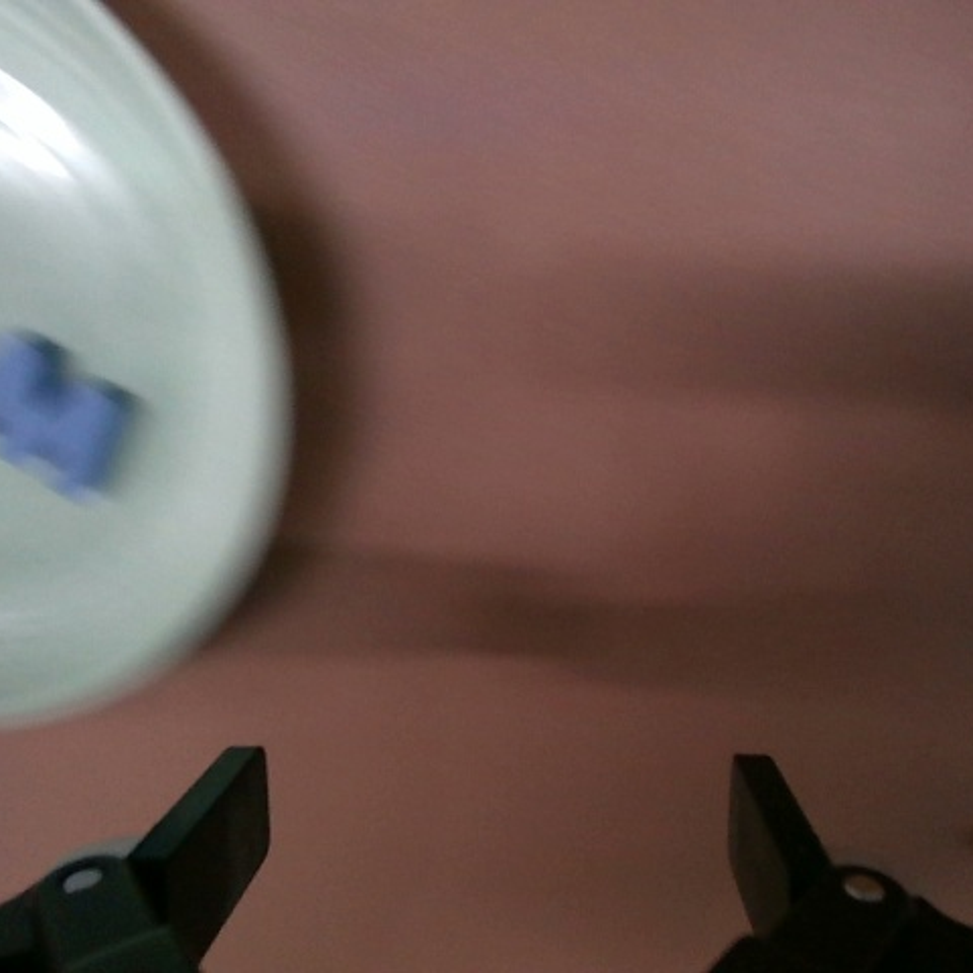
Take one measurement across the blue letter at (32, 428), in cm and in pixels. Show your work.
True span ≈ 2.7 cm
Endpoints: (10, 463), (70, 371)
Span in the image = √((70 - 10)² + (463 - 371)²) = 110 px
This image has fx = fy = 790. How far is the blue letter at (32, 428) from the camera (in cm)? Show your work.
Depth = focal length × true span / span in the image = 790 × 2.7 / 110 = 19.4 cm
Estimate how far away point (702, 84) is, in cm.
18.0
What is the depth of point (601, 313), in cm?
19.8
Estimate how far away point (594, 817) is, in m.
0.257
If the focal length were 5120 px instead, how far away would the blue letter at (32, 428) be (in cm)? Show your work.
Depth = focal length × true span / span in the image = 5120 × 2.7 / 110 = 125.7 cm
